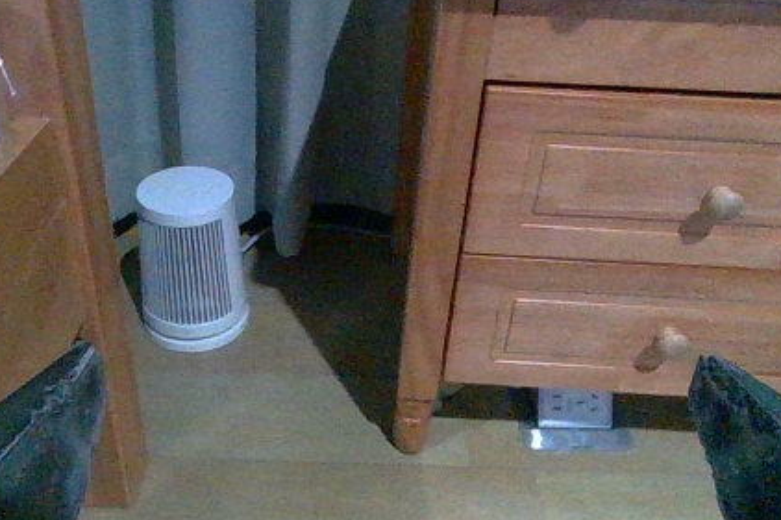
Input: To move the white power strip toward the middle of the image, do I slide it left or right?
Output: left
Input: If the centre marker had to be moved to sit on the white power strip, should the marker go left or right?
Output: right
